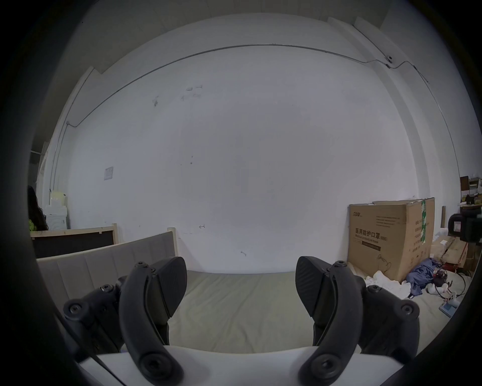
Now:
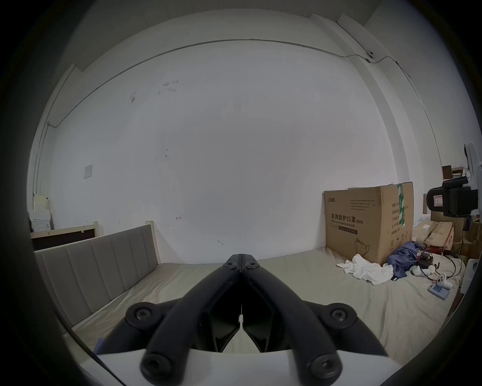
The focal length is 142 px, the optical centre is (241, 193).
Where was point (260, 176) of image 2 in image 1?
[287, 187]
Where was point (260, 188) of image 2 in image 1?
[287, 200]
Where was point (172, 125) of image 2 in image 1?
[197, 131]
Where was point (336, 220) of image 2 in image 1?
[360, 235]
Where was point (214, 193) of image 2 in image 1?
[239, 203]
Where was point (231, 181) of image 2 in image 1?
[257, 191]
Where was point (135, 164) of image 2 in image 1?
[158, 169]
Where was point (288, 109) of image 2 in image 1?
[315, 118]
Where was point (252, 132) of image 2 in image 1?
[280, 141]
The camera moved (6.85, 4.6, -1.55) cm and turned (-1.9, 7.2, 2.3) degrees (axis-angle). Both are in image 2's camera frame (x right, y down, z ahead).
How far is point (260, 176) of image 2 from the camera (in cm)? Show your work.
Match in image 1: (287, 187)
Lens distortion: small
Without the rotation = (287, 187) rotated by (1.9, -7.2, -2.3) degrees = (268, 181)
Shift in x = 268 - 260 = 8 px, too small to triangulate
Depth by eye ≈ 110.7 cm
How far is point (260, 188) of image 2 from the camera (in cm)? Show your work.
Match in image 1: (287, 200)
Lens distortion: small
Without the rotation = (287, 200) rotated by (1.9, -7.2, -2.3) degrees = (268, 194)
Shift in x = 268 - 260 = 8 px, too small to triangulate
Depth by eye ≈ 110.3 cm
